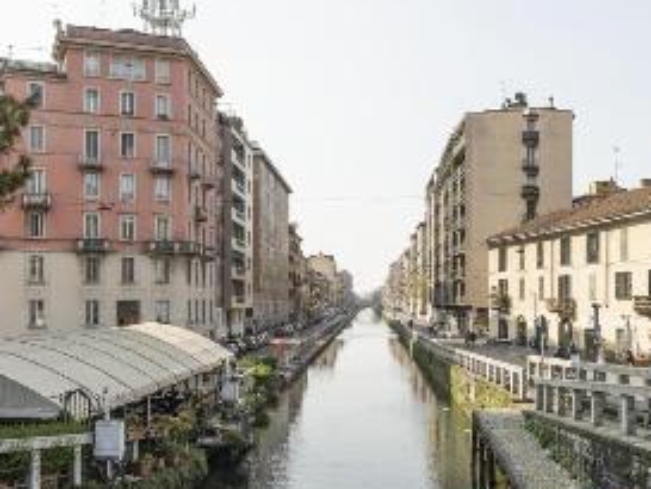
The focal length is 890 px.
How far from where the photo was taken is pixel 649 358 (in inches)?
1732

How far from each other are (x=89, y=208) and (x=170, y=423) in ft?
120

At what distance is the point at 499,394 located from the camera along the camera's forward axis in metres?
36.8

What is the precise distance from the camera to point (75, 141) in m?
60.6

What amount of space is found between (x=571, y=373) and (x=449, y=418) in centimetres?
1635

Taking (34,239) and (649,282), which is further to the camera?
(34,239)

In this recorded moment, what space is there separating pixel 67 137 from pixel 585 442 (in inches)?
1865

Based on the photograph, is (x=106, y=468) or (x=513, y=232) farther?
(x=513, y=232)

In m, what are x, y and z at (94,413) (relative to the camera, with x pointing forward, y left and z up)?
(21.02, 5.41, -4.00)

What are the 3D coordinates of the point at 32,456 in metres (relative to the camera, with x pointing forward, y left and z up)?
(16.78, 5.48, -3.99)

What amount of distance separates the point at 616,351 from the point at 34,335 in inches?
1364

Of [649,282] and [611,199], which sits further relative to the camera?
[611,199]

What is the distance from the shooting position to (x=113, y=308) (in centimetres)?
5995

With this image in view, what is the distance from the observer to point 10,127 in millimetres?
17505

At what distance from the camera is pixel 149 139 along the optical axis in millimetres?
61987

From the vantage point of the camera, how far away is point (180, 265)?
62.5 metres

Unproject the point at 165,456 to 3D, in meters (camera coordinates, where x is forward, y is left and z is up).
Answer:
(24.45, 4.38, -5.85)

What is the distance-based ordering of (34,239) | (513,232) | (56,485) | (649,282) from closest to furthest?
(56,485)
(649,282)
(34,239)
(513,232)

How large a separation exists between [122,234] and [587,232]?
101ft

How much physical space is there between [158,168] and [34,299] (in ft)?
39.1

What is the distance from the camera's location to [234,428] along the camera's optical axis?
32.8 m

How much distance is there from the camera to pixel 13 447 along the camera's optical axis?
627 inches

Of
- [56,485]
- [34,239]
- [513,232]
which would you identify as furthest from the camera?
[513,232]
